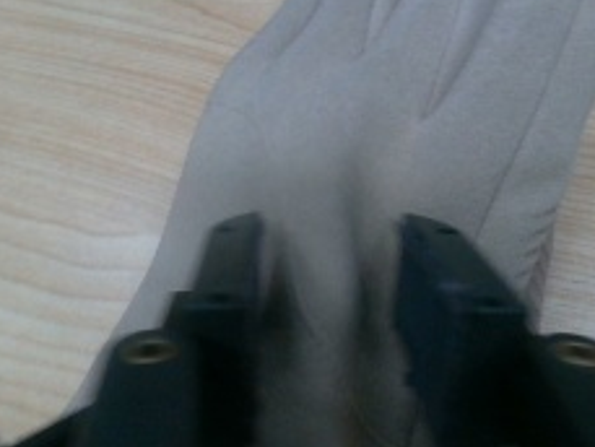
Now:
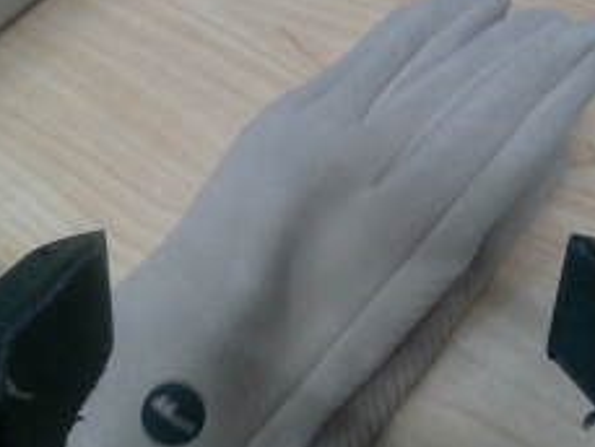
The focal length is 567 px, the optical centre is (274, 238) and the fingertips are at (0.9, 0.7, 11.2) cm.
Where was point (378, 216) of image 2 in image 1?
[446, 151]
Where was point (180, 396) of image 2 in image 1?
out of view
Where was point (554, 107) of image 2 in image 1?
out of view
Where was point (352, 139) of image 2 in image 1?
[372, 67]
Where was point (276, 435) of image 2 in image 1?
out of view
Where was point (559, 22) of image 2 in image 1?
out of view
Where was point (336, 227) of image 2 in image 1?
[396, 180]
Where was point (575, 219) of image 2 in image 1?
out of view
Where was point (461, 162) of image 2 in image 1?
[533, 53]
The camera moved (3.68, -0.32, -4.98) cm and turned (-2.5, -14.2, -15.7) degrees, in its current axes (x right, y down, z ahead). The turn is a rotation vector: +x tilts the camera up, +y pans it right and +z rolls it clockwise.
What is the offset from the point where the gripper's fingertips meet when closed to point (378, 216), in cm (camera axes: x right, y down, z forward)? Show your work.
Same point in image 1: (446, 151)
Lens distortion: small
Corrected for the turn = (446, 151) rotated by (2.5, 14.2, 15.7) degrees = (640, 191)
Parallax in x = 640 − 378 = 262 px
Pixels from centre = 640 − 274 = 366 px
Depth = (focal length × move right − pixels from centre × move ahead) / parallax = (567 × 3.68 − 366 × (-4.98)) / 262 = (2086.56 − (-1822.68)) / 262 = 3909.24 / 262 = 14.9 cm
Right of the camera = (x − centre x) × depth / focal length = (378 − 274) × 14.9 / 567 = 2.7 cm
Down from the camera = (y − centre y) × depth / focal length = (216 − 238) × 14.9 / 567 = -0.6 cm
Offset = (right, down, depth) − fingertips = (2.7, -0.6, 14.9) − (0.9, 0.7, 11.2) = (1.8, -1.3, 3.7) cm
Is that point where the fingertips would close? no
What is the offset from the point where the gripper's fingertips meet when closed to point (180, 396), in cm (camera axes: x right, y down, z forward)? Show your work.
Same point in image 1: out of view, so can't triangulate
Estimated depth ≈ 13.5 cm
Right of the camera = (x − centre x) × depth / focal length = (180 − 274) × 13.5 / 567 = -2.2 cm
Down from the camera = (y − centre y) × depth / focal length = (396 − 238) × 13.5 / 567 = 3.8 cm
Offset = (right, down, depth) − fingertips = (-2.2, 3.8, 13.5) − (0.9, 0.7, 11.2) = (-3.1, 3.1, 2.3) cm
Is that point where the fingertips would close? no
